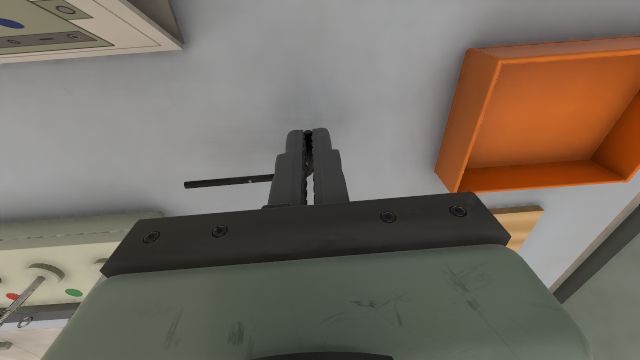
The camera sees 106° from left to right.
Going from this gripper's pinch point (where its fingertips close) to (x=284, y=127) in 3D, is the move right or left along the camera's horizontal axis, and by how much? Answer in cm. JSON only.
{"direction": "left", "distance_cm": 2.0}

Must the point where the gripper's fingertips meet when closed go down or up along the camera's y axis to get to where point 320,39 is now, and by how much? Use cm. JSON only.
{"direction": "up", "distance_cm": 6.4}

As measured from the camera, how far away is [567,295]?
6.087 ft

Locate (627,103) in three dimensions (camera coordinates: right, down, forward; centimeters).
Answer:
(23.3, -5.8, 18.4)

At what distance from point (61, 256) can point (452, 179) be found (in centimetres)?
33.7

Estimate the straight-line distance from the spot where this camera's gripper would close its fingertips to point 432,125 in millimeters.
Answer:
103

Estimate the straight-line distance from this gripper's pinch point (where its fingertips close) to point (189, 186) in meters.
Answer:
0.092

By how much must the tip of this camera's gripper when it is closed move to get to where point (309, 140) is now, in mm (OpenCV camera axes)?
(0, 0, -6)

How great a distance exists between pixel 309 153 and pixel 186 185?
0.091m

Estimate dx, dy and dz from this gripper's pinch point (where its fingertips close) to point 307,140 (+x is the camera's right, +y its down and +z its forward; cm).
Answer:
(-0.1, 0.0, -0.6)

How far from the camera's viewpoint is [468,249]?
61 mm

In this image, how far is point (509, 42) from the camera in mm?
159

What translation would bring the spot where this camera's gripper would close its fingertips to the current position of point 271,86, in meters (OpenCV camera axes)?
(-0.027, -0.040, 0.007)

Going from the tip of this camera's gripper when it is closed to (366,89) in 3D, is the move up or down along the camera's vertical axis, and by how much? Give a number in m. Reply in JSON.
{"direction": "up", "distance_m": 0.040}

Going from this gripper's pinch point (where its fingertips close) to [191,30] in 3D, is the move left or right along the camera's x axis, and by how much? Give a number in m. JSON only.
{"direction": "left", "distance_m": 0.071}

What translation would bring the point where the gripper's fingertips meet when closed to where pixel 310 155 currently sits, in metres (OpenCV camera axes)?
(0.001, 0.009, 0.000)

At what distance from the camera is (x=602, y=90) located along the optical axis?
0.581ft

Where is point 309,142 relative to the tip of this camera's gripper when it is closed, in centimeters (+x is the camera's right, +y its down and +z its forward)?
(0.0, 0.1, -0.6)

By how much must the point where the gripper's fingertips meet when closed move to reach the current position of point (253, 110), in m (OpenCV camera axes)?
(-0.042, -0.026, 0.017)
